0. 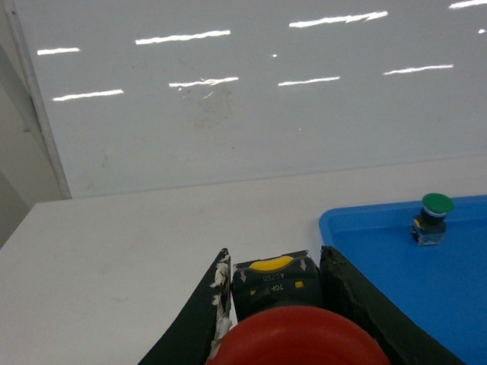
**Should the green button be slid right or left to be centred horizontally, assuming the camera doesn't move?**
left

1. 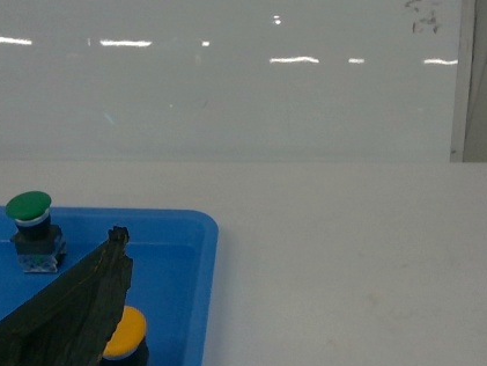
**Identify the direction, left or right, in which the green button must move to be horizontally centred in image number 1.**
right

